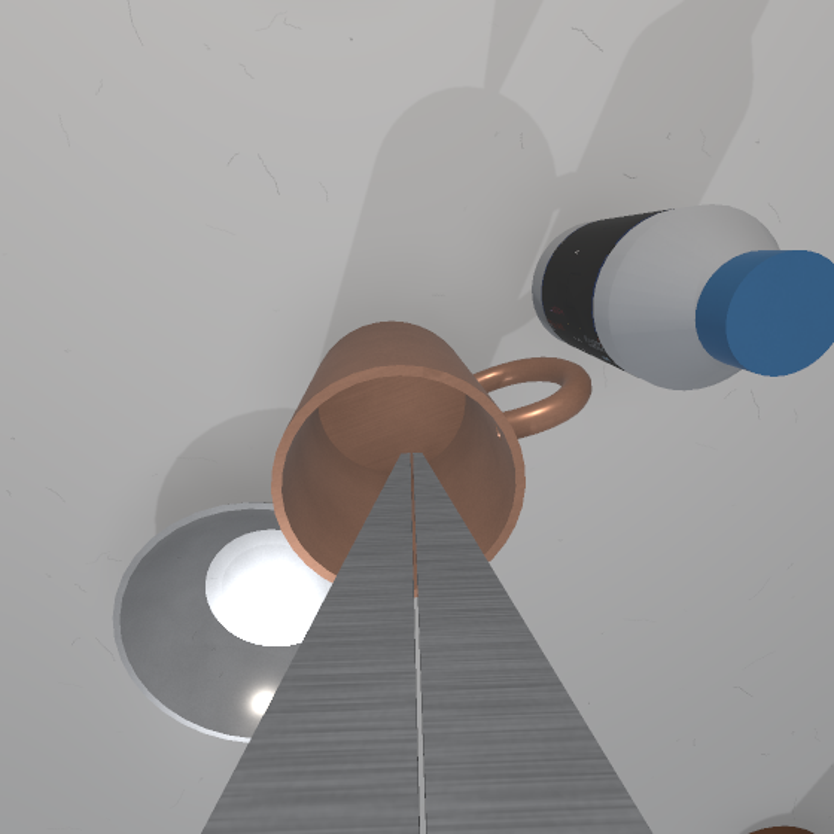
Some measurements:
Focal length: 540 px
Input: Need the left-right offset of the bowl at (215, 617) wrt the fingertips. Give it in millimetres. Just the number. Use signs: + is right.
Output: -101
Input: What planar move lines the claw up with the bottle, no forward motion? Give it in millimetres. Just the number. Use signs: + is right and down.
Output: (74, -38)
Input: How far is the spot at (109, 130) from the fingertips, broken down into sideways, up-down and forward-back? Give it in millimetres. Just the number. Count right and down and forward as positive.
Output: (-119, -96, 116)
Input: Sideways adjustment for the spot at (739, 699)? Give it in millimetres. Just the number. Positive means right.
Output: 199
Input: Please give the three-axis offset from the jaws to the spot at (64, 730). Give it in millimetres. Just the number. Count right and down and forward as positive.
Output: (-192, 204, 110)
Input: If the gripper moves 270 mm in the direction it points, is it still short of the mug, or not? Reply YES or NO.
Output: NO.
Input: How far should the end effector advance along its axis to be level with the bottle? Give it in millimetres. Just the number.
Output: 20
